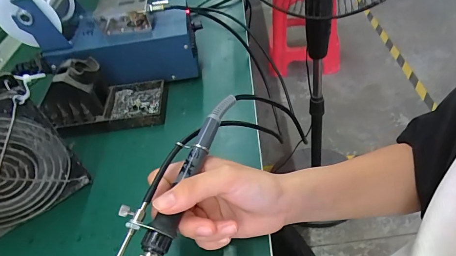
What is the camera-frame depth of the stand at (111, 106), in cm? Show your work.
Edges: (40, 104), (167, 92)
Actual size across the view ≈ 15.4 cm
Size in the image = sqrt((167 - 40)^2 + (104 - 92)^2) = 128 px
Focal length ≈ 320 px
Distance = focal length * actual size / size in the image = 320 * 15.4 / 128 = 38.5 cm
